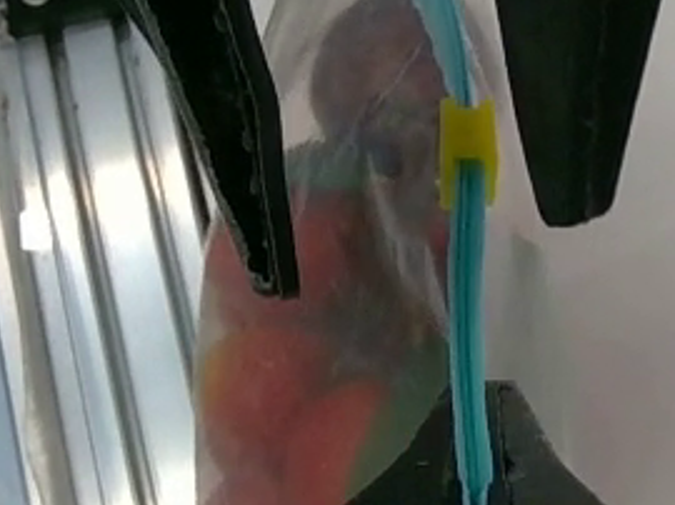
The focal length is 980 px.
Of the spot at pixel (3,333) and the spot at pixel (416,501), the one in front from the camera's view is the spot at pixel (416,501).
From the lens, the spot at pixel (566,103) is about 0.104 m away.
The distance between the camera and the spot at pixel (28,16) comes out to 0.468 m.
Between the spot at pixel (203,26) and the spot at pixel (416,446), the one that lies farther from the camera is the spot at pixel (416,446).
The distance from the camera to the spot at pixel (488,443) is 0.114 m.
